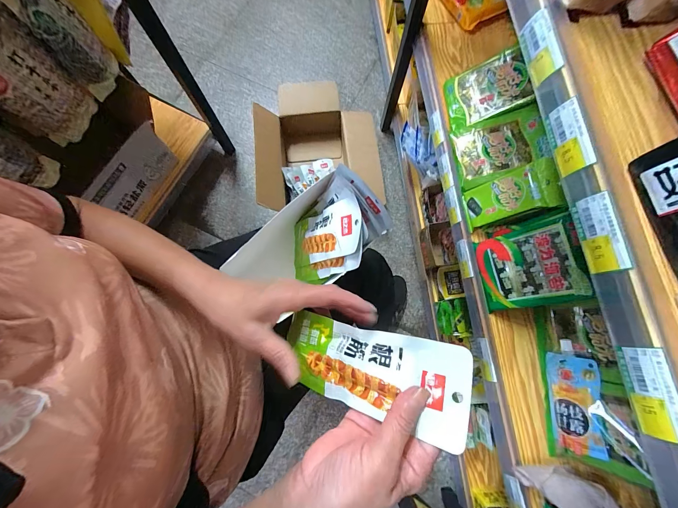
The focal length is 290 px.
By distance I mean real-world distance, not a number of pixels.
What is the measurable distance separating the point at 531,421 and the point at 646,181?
0.442 m

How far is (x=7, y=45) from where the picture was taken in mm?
501

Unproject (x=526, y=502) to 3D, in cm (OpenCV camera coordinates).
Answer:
(32.0, 42.4, 49.2)

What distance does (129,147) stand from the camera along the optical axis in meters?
0.730

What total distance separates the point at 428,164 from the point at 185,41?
1.153 meters

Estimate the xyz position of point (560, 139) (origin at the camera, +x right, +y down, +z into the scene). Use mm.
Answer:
(254, -132, 331)

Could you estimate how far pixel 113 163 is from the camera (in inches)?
28.08

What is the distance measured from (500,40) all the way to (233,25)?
1072mm

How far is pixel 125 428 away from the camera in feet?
0.682

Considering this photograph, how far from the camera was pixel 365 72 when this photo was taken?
1.170 meters

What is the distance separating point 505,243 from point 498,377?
0.816 ft

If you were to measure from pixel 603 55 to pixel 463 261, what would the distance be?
0.356 metres

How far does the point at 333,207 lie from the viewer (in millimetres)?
396

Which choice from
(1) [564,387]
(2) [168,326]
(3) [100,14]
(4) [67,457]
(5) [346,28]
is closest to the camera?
(4) [67,457]

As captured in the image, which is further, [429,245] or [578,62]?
[429,245]

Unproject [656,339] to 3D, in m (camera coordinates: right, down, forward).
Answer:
(0.302, 0.081, 0.274)

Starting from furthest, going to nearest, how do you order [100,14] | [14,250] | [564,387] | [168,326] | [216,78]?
1. [216,78]
2. [100,14]
3. [564,387]
4. [168,326]
5. [14,250]

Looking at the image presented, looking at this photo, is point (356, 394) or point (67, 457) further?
point (356, 394)

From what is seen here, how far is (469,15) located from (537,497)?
1030 millimetres

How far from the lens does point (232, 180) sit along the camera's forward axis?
104.5 cm

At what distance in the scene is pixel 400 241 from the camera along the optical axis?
38.82 inches

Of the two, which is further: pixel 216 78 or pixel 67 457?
pixel 216 78
